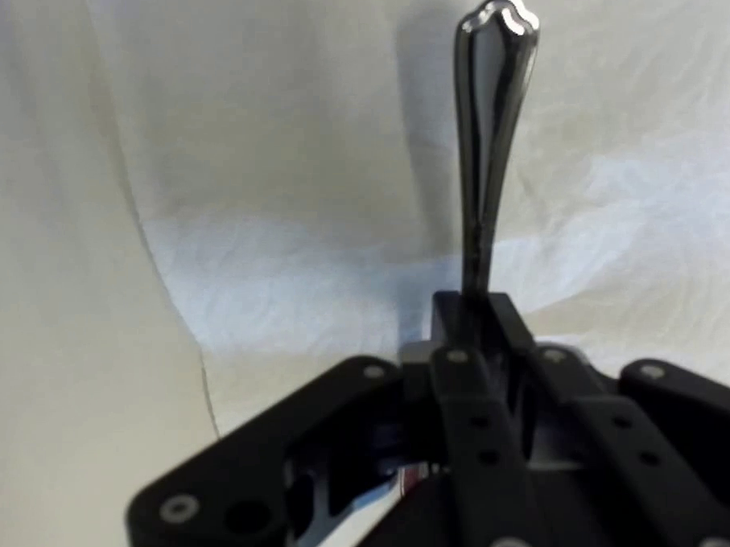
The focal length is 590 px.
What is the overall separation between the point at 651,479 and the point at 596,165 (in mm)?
105

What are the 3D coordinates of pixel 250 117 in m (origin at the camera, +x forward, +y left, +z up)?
(0.165, 0.032, 0.044)

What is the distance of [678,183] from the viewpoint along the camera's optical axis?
167 mm

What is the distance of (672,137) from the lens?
16.2cm

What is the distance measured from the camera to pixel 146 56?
0.527 ft

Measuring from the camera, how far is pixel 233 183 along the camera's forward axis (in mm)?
173

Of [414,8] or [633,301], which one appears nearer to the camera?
[414,8]

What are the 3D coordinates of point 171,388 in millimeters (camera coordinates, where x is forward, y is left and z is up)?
(203, 67, -40)

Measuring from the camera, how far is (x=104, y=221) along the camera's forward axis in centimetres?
18.0

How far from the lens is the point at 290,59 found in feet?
0.521

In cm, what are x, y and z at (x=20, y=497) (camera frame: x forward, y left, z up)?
(22.7, 13.3, -8.6)

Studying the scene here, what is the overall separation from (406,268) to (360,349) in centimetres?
3.2

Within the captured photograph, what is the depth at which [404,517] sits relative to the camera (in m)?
0.086

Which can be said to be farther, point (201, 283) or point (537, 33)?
point (201, 283)

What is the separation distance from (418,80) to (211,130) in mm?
60

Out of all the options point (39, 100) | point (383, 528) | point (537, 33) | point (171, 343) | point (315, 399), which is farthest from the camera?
point (171, 343)

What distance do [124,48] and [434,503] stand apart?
14.2cm

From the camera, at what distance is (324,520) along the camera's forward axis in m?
0.108

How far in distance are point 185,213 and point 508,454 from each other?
0.124 meters

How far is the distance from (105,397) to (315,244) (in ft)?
0.316

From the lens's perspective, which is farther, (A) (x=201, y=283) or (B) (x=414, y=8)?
(A) (x=201, y=283)

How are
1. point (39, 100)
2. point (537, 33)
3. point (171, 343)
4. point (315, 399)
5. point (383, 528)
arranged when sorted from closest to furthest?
point (383, 528) → point (315, 399) → point (537, 33) → point (39, 100) → point (171, 343)

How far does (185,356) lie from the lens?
0.647 feet
